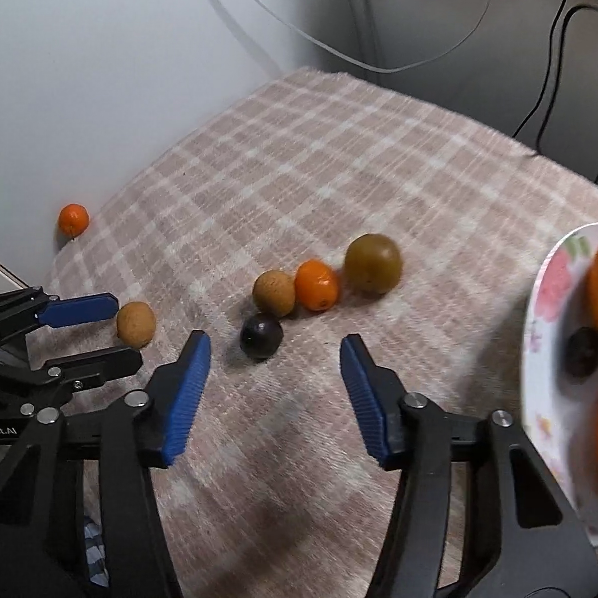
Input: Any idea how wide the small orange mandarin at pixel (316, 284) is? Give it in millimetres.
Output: 25
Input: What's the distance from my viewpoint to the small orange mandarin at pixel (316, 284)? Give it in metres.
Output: 0.164
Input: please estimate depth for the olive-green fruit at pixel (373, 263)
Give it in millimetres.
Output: 152
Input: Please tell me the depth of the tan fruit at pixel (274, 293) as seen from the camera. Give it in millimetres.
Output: 164
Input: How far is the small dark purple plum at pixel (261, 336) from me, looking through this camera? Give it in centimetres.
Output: 15.2
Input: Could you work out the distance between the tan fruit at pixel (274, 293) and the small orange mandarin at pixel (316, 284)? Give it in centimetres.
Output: 2.3
